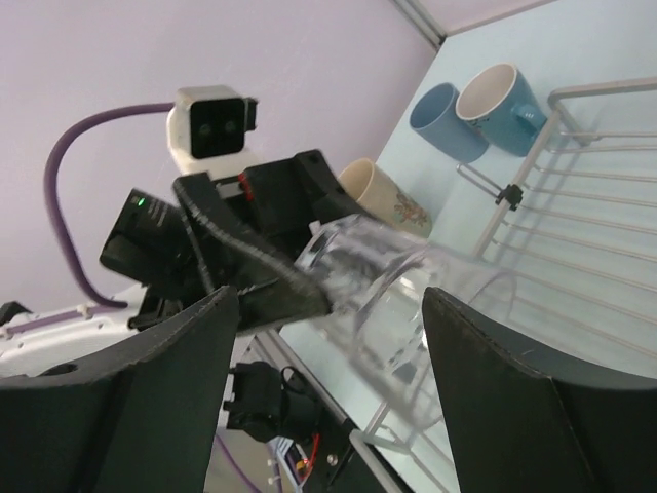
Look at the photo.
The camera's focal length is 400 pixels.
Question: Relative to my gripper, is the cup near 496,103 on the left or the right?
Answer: right

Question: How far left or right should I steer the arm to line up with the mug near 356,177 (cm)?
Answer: 3.5 to the right

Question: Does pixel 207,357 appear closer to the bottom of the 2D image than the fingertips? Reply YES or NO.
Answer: YES

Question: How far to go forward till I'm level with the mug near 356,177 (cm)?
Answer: 36.5

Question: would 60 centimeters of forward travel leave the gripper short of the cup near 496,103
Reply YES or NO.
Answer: NO

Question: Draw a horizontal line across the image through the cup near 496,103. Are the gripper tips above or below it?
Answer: below

